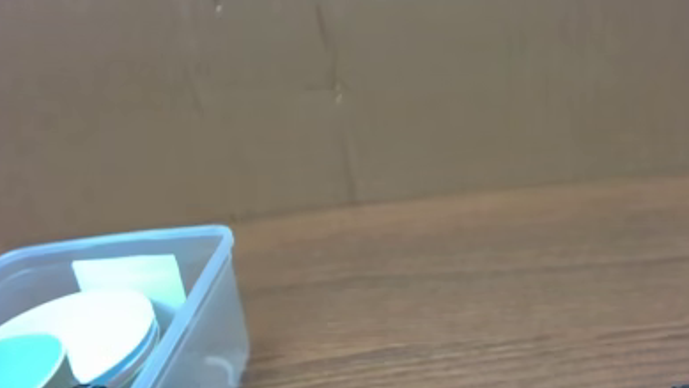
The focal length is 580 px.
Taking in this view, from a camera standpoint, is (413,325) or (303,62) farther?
(303,62)

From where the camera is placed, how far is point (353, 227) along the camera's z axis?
60.3 cm

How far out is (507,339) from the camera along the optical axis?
0.40 m

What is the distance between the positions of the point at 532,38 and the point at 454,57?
77 millimetres

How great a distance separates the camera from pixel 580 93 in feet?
1.85

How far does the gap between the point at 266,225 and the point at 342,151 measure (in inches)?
4.73

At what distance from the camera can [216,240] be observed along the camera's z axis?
403 millimetres

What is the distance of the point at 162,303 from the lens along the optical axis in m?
0.44

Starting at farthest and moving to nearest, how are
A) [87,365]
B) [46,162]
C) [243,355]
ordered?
1. [46,162]
2. [243,355]
3. [87,365]

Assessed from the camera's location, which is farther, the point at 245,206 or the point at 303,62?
the point at 245,206

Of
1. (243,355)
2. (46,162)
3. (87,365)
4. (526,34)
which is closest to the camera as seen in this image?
(87,365)

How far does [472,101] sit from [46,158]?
485 millimetres

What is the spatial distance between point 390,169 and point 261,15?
0.21 m

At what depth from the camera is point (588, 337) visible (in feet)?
1.24

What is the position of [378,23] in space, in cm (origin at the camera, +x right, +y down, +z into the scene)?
(3.4, -16.7, 56.8)

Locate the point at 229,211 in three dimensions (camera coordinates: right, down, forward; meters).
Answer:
(-0.132, 0.021, 0.676)

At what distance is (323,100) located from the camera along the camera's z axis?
0.61m

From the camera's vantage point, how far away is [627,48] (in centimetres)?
54.2

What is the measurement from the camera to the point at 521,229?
53.2 centimetres

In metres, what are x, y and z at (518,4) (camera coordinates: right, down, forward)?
(0.166, -0.180, 0.541)

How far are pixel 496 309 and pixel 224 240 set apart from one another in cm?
20.7

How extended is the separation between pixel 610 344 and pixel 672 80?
31.3cm

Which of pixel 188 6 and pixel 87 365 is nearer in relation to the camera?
pixel 87 365
